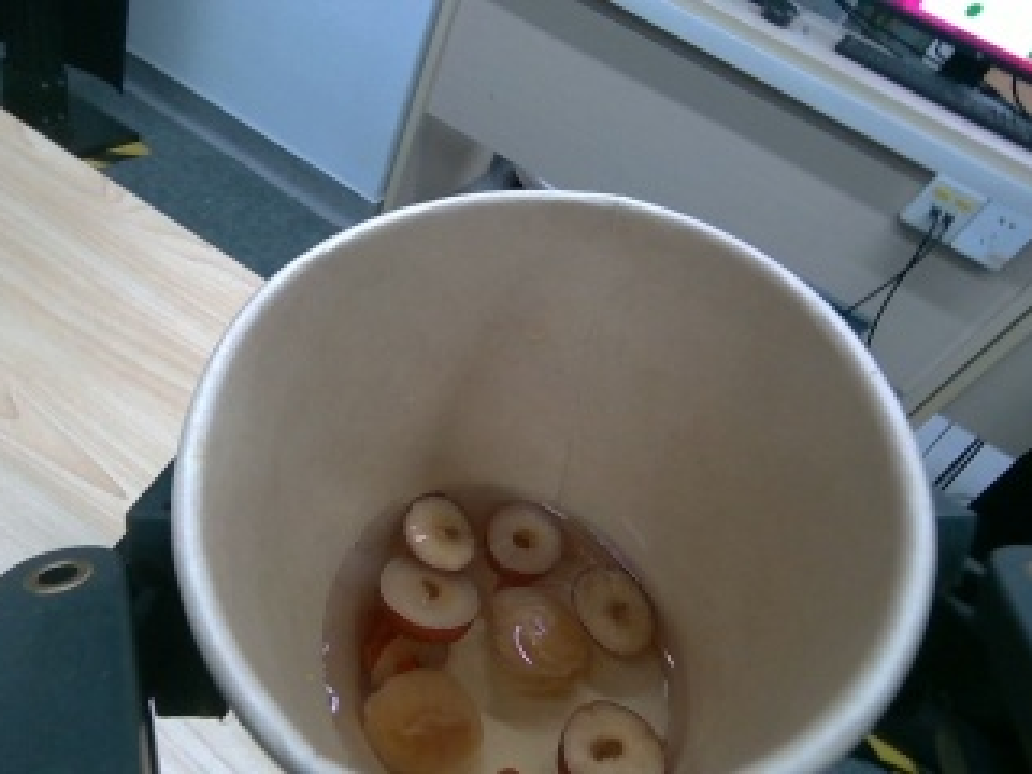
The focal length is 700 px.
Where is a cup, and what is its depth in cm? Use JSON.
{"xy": [546, 324], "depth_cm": 11.4}
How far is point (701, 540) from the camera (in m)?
0.110
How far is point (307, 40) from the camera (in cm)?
151.8
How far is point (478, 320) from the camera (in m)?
0.112
